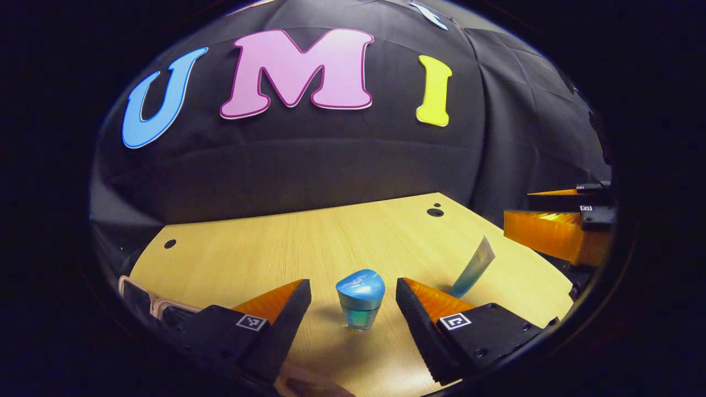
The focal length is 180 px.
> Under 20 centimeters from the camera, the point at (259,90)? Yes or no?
No
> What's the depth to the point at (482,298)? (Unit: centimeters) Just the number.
22.2
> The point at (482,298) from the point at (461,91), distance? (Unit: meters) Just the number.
0.672
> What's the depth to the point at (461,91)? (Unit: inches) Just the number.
15.7
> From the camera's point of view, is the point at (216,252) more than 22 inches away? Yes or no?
No
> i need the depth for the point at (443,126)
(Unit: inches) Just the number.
17.9
